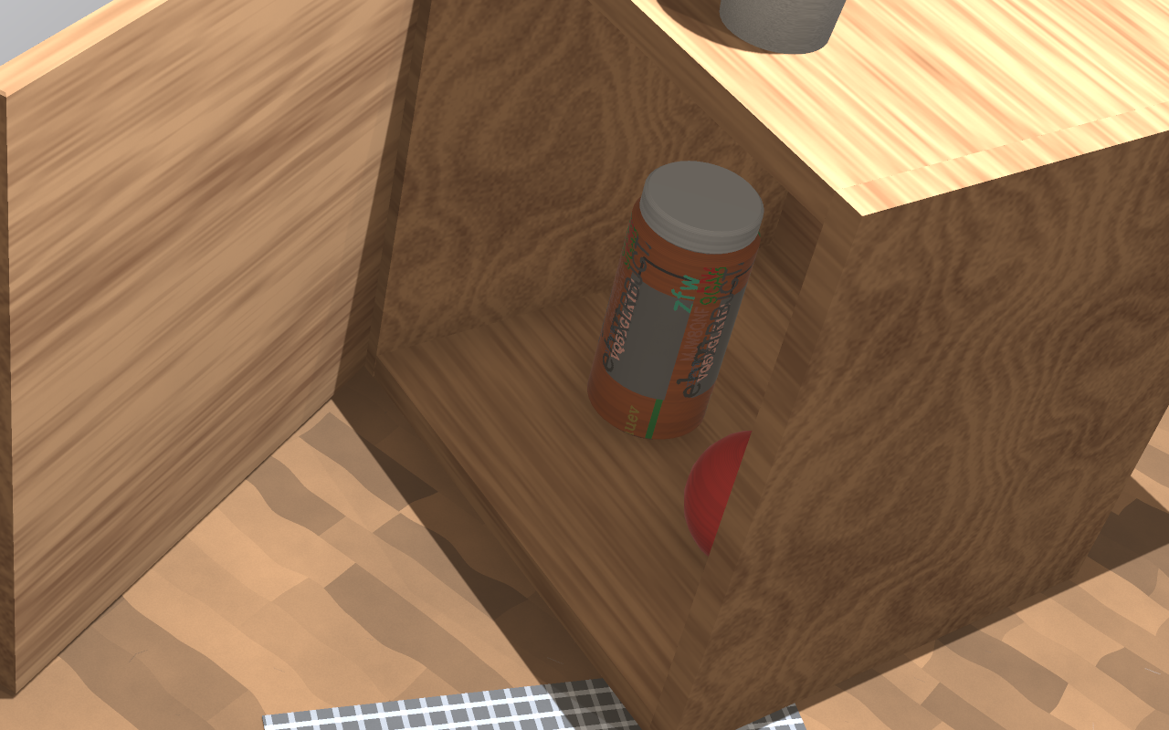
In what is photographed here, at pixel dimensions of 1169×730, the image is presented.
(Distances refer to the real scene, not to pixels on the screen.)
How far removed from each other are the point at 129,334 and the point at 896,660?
437mm

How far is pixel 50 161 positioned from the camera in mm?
686

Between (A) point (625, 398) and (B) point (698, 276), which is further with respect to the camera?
(A) point (625, 398)

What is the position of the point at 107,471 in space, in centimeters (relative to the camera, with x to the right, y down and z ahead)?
(-21.4, 4.8, 83.9)

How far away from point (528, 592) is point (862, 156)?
0.348m

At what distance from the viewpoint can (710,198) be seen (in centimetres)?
97.0

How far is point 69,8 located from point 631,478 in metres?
1.145

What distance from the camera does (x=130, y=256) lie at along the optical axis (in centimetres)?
77.0

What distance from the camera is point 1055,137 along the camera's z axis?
75.3 cm

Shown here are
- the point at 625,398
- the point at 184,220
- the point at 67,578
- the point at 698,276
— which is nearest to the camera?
the point at 184,220

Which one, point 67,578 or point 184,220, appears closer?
point 184,220

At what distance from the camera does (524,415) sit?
1043 mm

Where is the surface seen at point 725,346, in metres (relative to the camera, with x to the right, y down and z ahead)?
(0.077, -0.010, 1.019)

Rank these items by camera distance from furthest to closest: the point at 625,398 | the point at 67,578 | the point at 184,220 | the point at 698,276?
the point at 625,398 > the point at 698,276 > the point at 67,578 > the point at 184,220

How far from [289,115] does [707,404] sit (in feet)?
1.049

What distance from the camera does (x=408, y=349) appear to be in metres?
1.066

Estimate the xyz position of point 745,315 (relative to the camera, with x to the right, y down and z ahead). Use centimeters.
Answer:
(9.9, -3.1, 114.7)

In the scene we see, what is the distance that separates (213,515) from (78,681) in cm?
12.4

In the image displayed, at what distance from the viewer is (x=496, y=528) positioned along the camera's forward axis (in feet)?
3.244

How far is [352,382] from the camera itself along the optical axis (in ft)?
3.482

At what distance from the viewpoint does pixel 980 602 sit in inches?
39.34

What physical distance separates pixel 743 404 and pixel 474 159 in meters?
0.220
